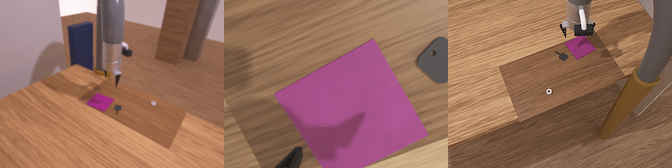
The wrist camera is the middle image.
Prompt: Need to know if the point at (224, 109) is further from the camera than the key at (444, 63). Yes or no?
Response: yes

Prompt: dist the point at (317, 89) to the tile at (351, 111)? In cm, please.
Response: approx. 3.1 centimeters

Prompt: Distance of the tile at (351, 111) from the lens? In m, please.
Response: approx. 0.208 meters

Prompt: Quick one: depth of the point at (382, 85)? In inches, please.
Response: approx. 7.8 inches

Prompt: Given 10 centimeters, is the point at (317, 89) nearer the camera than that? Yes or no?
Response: no

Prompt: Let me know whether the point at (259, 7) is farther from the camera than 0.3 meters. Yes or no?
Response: no

